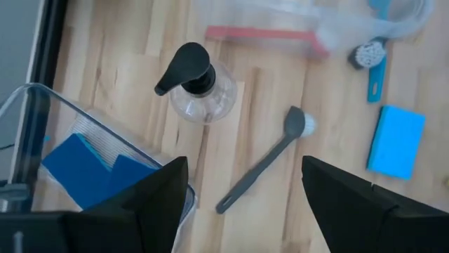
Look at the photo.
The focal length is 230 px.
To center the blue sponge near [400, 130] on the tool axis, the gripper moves 10.1 inches right and 2.6 inches down.
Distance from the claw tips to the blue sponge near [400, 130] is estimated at 13.8 inches.
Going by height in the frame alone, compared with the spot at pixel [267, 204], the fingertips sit higher.
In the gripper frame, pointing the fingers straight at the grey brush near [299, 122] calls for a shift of 3.8 inches right and 1.9 inches down.
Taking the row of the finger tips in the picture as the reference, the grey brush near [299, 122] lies above it.
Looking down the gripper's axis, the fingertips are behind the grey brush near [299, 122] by 8.5 inches.
